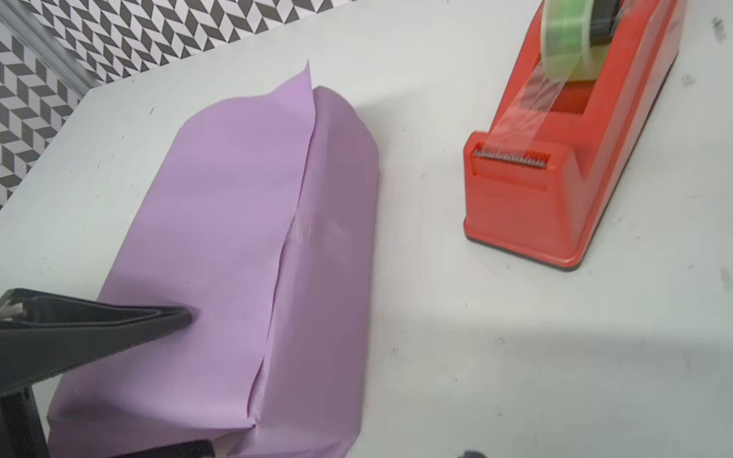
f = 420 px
Judging from the image, how far is the surface at (462, 74) from the surface at (724, 299)? Round it. Reply in plain English. Answer: Measured in 3D, the distance from the surface at (462, 74) to the surface at (724, 299) is 20 cm.
Distance from camera to the surface at (177, 421): does it exceed 8 cm? Yes or no? Answer: Yes.
Hey, which is nearer the camera, the surface at (658, 166) or the surface at (70, 2)? Reply in plain English. Answer: Of the surface at (658, 166) and the surface at (70, 2), nearest the camera position is the surface at (658, 166).
Give the depth of the surface at (462, 74) relative to the camera. Round it. Reply in plain English. Answer: The distance from the camera to the surface at (462, 74) is 33 cm.
